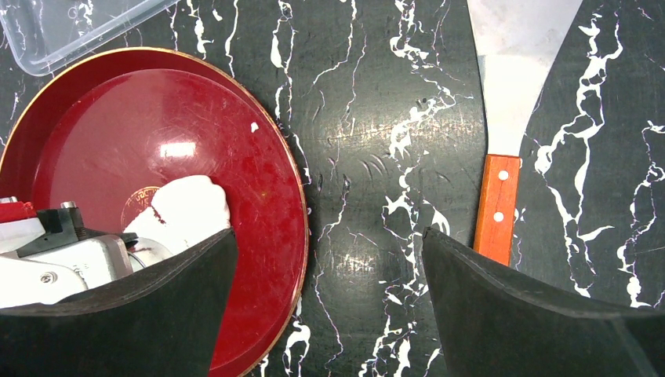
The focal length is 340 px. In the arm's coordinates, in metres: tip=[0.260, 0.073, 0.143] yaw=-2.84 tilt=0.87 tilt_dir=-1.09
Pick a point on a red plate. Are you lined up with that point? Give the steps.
Red plate: at (142, 101)
Going straight down, the gripper lands at: (355, 210)
Gap right in the image ≈ -0.192 m
Gap up in the image ≈ 0.096 m
Image right, in the arm's axes = (cos(yaw), sin(yaw)) = (cos(-2.84), sin(-2.84)) = (-0.955, -0.297)
Image up, in the arm's axes = (-sin(yaw), cos(yaw)) = (0.297, -0.955)
Move = gap right · image right + gap up · image up = -0.192 · (-0.955, -0.297) + 0.096 · (0.297, -0.955) = (0.212, -0.035) m
Target = tip + move = (0.260, 0.073) + (0.212, -0.035) = (0.472, 0.038) m
Distance to move = √(0.212² + (-0.035)²) = 0.215 m
Lined up (within 0.02 m)? 0.215 ≥ 0.02, so no
